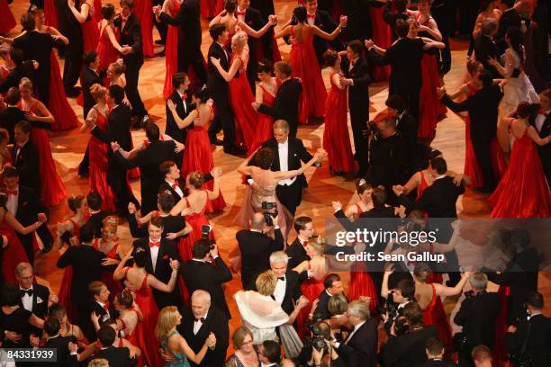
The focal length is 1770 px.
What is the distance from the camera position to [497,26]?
65.2ft

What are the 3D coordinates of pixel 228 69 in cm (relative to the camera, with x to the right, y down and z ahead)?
(-51, -123, 1920)

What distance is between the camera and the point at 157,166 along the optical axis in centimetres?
1603

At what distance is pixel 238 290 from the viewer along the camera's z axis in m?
15.5

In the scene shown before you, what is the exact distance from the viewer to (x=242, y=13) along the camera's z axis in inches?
821

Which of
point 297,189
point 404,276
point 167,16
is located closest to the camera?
point 404,276

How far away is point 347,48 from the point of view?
1775 cm

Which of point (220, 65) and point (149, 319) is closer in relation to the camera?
point (149, 319)

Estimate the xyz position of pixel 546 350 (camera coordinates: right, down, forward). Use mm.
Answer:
(1858, 1147, 12168)

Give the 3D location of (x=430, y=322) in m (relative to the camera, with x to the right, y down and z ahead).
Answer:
(1.19, 1.06, 13.56)

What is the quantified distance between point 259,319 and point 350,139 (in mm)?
7534

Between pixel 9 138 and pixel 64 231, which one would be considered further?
pixel 9 138

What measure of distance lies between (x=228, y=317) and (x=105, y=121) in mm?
3380

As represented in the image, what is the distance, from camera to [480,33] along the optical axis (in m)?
19.5

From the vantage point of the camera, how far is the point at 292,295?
42.6 feet

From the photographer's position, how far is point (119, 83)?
709 inches

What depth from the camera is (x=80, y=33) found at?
2232 centimetres

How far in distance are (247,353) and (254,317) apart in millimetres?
950

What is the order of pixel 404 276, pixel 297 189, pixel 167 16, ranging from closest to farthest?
pixel 404 276, pixel 297 189, pixel 167 16

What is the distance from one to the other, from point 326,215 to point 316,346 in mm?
5862

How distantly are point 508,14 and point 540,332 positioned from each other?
891cm

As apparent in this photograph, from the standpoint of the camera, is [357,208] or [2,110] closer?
[357,208]

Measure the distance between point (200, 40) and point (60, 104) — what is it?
1.84 meters
